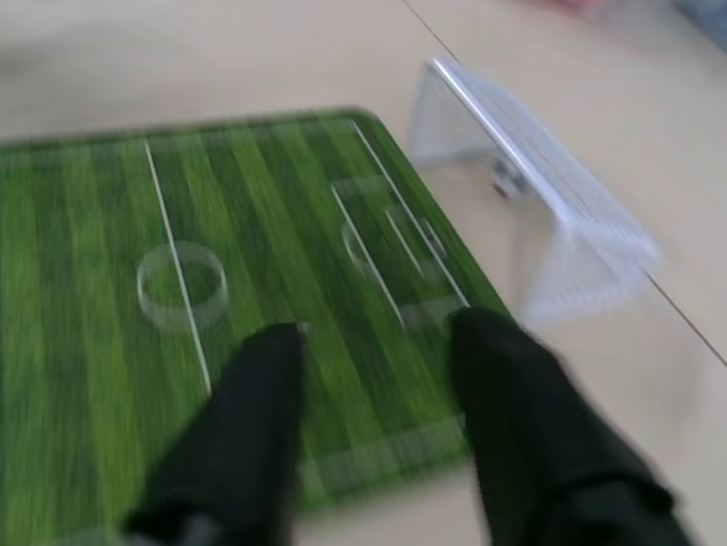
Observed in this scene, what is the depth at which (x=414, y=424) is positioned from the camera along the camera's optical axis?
0.665ft

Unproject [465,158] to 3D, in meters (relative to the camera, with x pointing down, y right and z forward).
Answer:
(-0.062, 0.055, 0.319)

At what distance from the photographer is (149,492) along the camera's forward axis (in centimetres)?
5.9

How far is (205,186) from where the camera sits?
10.03 inches

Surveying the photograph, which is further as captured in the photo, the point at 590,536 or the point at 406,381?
the point at 406,381

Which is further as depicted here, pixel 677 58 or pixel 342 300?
pixel 677 58

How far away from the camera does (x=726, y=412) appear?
228mm

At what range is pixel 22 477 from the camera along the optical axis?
158 millimetres

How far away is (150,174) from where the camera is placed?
25.0cm

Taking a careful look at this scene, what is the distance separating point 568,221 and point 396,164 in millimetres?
109

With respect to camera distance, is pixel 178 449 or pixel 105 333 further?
pixel 105 333

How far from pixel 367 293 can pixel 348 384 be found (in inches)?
1.71

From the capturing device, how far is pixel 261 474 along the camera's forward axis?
0.201 feet

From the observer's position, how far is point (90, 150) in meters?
0.25

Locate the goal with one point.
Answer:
(539,189)

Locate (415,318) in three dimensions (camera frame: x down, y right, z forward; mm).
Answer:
(18, 21, 234)

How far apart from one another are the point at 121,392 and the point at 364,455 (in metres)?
0.08
